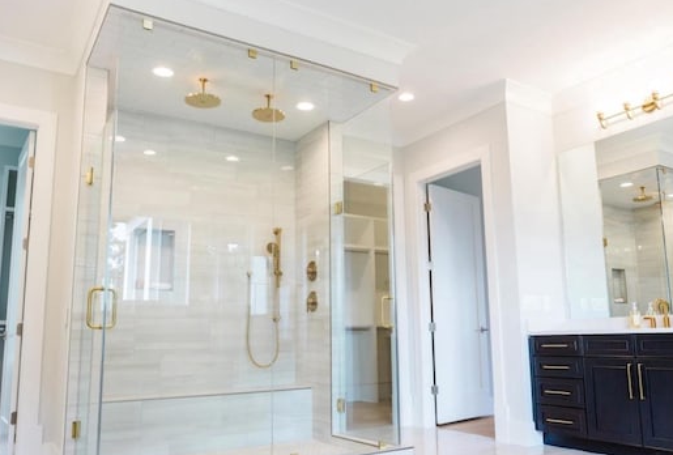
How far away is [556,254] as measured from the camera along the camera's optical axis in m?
4.70

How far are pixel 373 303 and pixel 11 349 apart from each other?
2645mm

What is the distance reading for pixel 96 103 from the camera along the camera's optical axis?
3689 millimetres

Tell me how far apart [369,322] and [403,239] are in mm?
1517

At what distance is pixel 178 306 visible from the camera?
177 inches

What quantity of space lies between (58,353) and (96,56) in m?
1.96

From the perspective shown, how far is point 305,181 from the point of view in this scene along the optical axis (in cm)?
466

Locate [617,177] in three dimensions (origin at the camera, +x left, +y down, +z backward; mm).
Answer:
(-2228, -398, -4425)

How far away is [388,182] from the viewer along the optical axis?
4.32m

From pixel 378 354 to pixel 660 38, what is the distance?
3038mm

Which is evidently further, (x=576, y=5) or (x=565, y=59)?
(x=565, y=59)

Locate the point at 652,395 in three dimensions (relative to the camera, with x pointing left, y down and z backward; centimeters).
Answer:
(-200, 106, -348)

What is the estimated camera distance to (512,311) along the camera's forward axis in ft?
14.6

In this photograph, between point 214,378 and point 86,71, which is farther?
point 214,378

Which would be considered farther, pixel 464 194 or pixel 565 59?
pixel 464 194

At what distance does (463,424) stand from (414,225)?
195 cm

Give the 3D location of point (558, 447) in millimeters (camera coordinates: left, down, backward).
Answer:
(-1635, 1620, -4054)

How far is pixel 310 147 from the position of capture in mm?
4615

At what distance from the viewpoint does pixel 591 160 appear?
4.63m

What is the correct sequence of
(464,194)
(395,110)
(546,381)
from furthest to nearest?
(464,194) → (395,110) → (546,381)

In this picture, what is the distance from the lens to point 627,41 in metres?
4.00

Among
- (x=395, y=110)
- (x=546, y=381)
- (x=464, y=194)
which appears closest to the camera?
(x=546, y=381)

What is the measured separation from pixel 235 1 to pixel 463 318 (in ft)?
12.1
